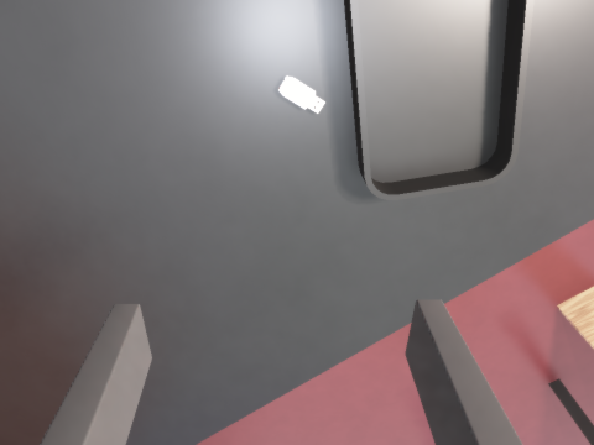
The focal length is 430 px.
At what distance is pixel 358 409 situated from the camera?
6.597ft

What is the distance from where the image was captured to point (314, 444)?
6.952 feet

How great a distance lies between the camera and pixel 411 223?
0.467m

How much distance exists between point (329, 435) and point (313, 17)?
210.9 centimetres

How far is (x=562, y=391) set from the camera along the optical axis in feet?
6.347

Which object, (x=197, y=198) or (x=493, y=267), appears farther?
(x=493, y=267)

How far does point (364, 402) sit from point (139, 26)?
1.955 meters

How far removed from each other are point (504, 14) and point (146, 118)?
323 millimetres

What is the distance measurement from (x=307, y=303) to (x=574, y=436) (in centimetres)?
237.7

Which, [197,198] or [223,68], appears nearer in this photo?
[223,68]

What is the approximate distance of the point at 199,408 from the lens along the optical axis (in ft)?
1.939

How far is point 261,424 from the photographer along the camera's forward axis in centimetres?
202.5

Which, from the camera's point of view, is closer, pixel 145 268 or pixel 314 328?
pixel 145 268

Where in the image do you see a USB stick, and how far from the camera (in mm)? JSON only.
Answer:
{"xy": [301, 94], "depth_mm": 386}

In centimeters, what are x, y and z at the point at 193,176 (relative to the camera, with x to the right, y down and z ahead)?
(-10.3, -4.6, 42.5)

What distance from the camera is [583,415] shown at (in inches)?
71.67

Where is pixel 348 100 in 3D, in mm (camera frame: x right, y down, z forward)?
(47, -112, 399)

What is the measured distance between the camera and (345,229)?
46.6 cm
